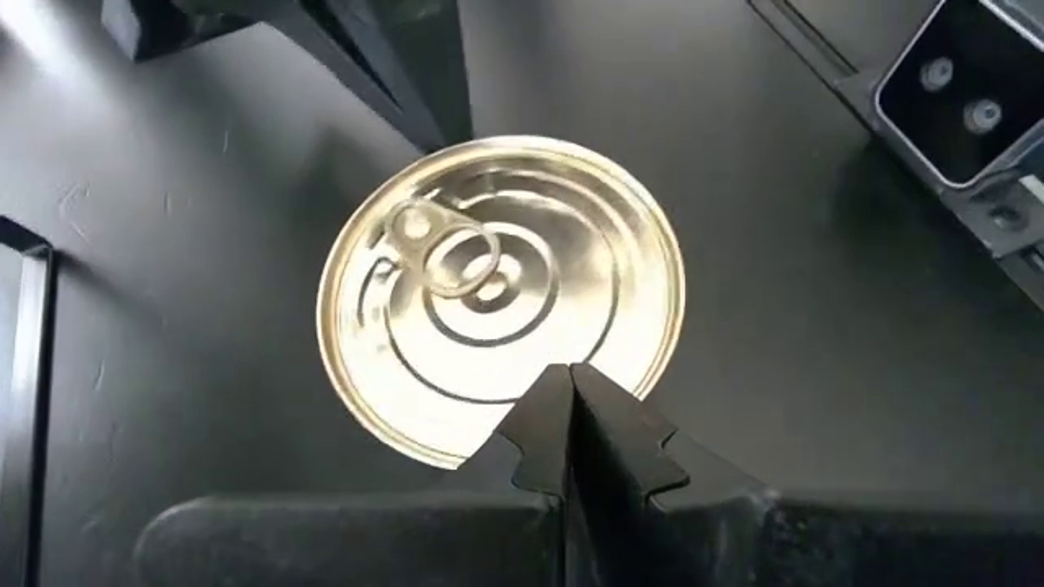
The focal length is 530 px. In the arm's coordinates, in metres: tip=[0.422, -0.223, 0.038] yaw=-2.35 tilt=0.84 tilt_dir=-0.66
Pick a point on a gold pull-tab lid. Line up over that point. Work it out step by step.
Gold pull-tab lid: at (496, 294)
Where the gripper would land: (583, 441)
Error right in the image ≈ -0.018 m
Error up in the image ≈ 0.026 m
Image right, in the arm's axes = (cos(yaw), sin(yaw)) = (cos(-2.35), sin(-2.35)) = (-0.703, -0.711)
Image up, in the arm's axes = (-sin(yaw), cos(yaw)) = (0.711, -0.703)
Move = error right × image right + error up × image up = -0.018 × (-0.703, -0.711) + 0.026 × (0.711, -0.703) = (0.031, -0.005) m
New position = tip + move = (0.422, -0.223) + (0.031, -0.005) = (0.453, -0.228) m
Distance to move = √(0.031² + (-0.005)²) = 0.031 m
Lined up before the move (within 0.02 m)? 0.031 ≥ 0.02, so no
